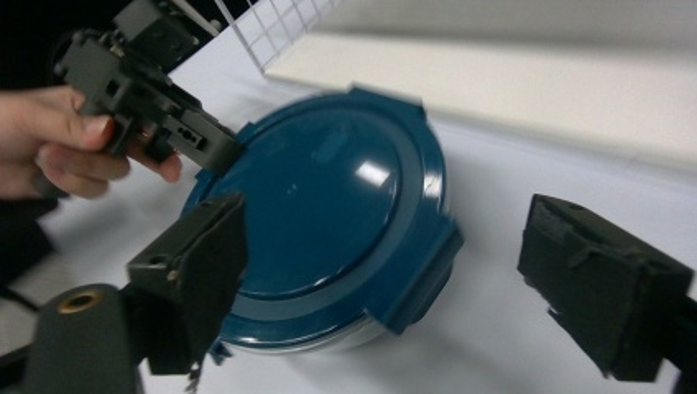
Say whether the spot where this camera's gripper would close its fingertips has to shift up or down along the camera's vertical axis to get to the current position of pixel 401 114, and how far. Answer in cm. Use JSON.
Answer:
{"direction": "up", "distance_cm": 4.8}

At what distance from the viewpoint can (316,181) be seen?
7.00 inches

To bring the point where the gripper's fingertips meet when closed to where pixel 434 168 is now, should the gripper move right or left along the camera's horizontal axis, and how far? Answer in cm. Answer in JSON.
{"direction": "right", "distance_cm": 2.8}

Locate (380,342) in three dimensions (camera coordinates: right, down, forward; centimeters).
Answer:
(1.7, 7.7, 18.9)

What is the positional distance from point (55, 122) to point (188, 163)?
0.460 feet

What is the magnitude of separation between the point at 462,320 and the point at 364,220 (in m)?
0.081

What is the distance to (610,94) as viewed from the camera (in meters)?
0.216

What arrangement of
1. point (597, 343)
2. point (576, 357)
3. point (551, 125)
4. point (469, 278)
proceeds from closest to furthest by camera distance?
point (597, 343)
point (576, 357)
point (469, 278)
point (551, 125)

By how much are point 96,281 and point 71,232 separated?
3.76 inches

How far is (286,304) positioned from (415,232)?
0.059m

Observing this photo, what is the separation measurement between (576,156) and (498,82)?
0.252 feet

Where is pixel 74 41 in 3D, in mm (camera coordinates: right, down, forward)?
(-164, -93, 212)

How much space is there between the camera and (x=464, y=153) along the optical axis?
24.6 centimetres

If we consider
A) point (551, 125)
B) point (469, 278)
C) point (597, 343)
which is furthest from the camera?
point (551, 125)

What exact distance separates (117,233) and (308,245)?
0.261 m

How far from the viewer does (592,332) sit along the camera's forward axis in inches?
2.85

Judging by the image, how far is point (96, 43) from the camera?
8.28 inches

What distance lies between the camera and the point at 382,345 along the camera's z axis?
18.8cm

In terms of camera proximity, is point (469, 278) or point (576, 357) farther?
point (469, 278)

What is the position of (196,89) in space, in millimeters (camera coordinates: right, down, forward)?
(-195, -138, 459)

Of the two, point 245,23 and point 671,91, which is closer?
point 671,91

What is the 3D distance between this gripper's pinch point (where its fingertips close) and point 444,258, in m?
0.042

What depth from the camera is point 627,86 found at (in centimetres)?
21.6

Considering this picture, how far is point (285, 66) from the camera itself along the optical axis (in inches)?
15.14

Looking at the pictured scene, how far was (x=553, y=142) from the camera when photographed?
221mm

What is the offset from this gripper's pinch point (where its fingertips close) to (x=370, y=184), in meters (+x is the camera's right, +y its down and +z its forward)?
(0.001, -0.012, 0.049)
